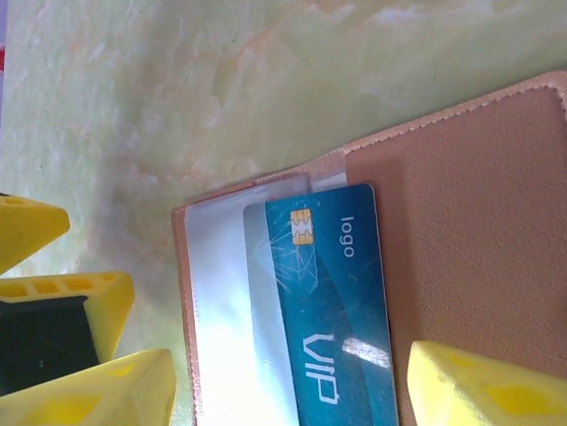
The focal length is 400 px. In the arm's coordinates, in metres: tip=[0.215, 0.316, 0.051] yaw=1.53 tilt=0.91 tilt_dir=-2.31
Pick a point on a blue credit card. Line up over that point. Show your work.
Blue credit card: at (336, 311)
Where the gripper would land: (372, 337)
Error right in the picture ≈ -0.012 m
Error up in the picture ≈ 0.007 m
Picture right, in the arm's axes = (cos(yaw), sin(yaw)) = (cos(1.53), sin(1.53)) = (0.041, 0.999)
Picture up, in the arm's axes = (-sin(yaw), cos(yaw)) = (-0.999, 0.041)
Move = error right × picture right + error up × picture up = -0.012 × (0.041, 0.999) + 0.007 × (-0.999, 0.041) = (-0.007, -0.012) m
Goal = tip + move = (0.215, 0.316) + (-0.007, -0.012) = (0.208, 0.304) m
Distance to move = √((-0.007)² + (-0.012)²) = 0.014 m
Lined up already (within 0.02 m)? 0.014 < 0.02, so yes
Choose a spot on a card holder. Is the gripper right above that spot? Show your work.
Card holder: at (484, 229)
Where the gripper would land: (372, 337)
Error right in the picture ≈ 0.033 m
Error up in the picture ≈ 0.030 m
Picture right, in the arm's axes = (cos(yaw), sin(yaw)) = (cos(1.53), sin(1.53)) = (0.041, 0.999)
Picture up, in the arm's axes = (-sin(yaw), cos(yaw)) = (-0.999, 0.041)
Move = error right × picture right + error up × picture up = 0.033 × (0.041, 0.999) + 0.030 × (-0.999, 0.041) = (-0.029, 0.034) m
Goal = tip + move = (0.215, 0.316) + (-0.029, 0.034) = (0.186, 0.350) m
Distance to move = √((-0.029)² + 0.034²) = 0.045 m
Lined up (within 0.02 m)? 0.045 ≥ 0.02, so no
